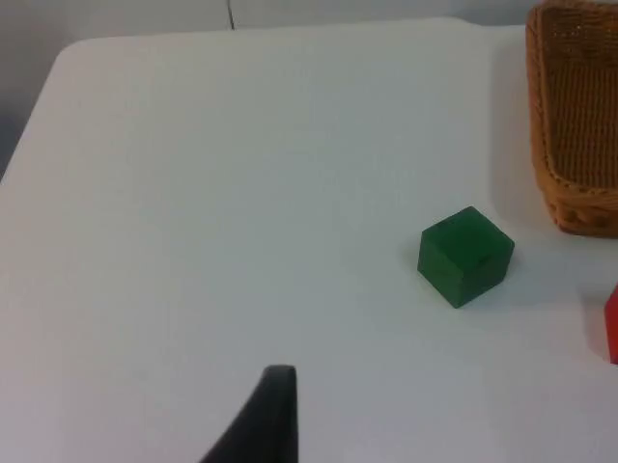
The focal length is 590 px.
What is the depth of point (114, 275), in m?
0.501
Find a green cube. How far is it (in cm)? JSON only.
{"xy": [464, 256], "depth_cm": 43.5}
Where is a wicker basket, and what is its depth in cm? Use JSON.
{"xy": [572, 36], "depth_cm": 62.9}
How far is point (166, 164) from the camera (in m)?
0.588
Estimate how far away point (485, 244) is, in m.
0.441
